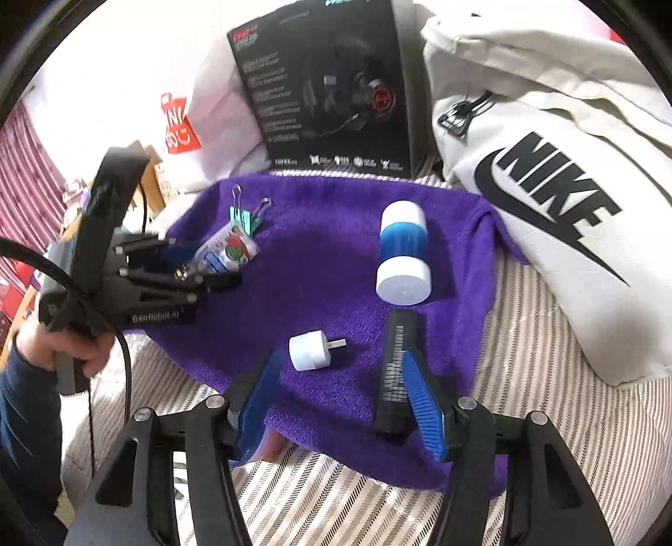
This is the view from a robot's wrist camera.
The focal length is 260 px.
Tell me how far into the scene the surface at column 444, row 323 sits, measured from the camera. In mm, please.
Approximately 161 millimetres
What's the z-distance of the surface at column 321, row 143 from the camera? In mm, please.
Approximately 287 millimetres
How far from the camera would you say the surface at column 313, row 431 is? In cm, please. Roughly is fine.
Approximately 11 centimetres
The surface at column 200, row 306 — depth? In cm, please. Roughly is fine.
Approximately 22 centimetres
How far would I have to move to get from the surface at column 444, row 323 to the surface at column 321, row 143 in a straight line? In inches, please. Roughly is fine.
Approximately 10 inches
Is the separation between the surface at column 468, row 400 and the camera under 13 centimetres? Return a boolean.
True
